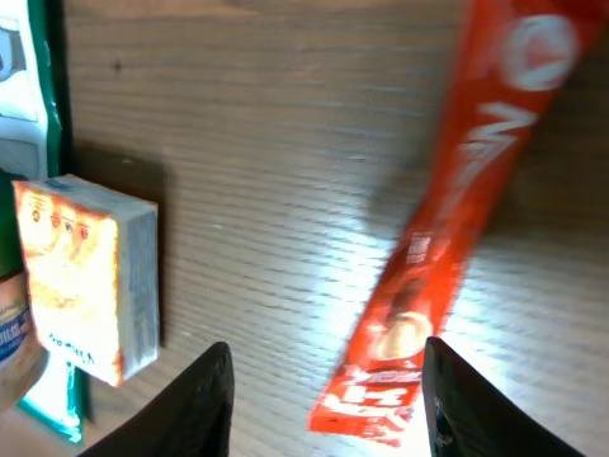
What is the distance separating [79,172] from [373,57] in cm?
13.7

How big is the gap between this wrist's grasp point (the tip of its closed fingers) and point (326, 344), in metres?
0.06

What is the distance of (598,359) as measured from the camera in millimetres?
109

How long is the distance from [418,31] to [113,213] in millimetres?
115

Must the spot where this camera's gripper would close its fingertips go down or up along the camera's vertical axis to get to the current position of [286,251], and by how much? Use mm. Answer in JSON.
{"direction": "up", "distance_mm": 26}

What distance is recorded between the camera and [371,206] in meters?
0.13

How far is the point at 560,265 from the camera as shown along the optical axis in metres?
0.11

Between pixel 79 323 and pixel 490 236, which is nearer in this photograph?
pixel 490 236

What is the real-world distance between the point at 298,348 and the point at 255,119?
0.08 metres

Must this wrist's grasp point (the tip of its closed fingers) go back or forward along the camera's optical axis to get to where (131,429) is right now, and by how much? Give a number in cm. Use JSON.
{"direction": "back", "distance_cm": 3.4}

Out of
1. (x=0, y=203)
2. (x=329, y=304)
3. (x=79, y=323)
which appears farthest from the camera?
(x=0, y=203)

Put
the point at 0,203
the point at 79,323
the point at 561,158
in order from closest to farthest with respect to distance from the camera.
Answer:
the point at 561,158, the point at 79,323, the point at 0,203

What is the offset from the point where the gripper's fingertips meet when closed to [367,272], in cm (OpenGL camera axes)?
(1.7, 2.0, -3.9)

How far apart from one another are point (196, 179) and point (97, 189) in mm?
43

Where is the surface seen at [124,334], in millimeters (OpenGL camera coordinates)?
(-70, -41, -163)

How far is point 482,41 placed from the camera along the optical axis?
0.10 m

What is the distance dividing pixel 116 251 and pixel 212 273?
3.6 centimetres

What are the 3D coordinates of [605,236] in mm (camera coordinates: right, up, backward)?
(77, -2, -100)

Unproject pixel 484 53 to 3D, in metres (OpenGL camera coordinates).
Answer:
(0.046, 0.044, -0.102)

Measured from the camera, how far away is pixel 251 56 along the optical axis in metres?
0.13

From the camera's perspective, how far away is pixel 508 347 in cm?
12.0

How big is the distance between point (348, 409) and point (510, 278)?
75 mm

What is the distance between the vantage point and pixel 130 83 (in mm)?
156

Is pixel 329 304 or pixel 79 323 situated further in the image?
pixel 79 323

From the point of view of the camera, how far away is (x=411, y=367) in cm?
13.3

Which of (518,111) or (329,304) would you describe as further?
(329,304)

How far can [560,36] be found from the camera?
94mm
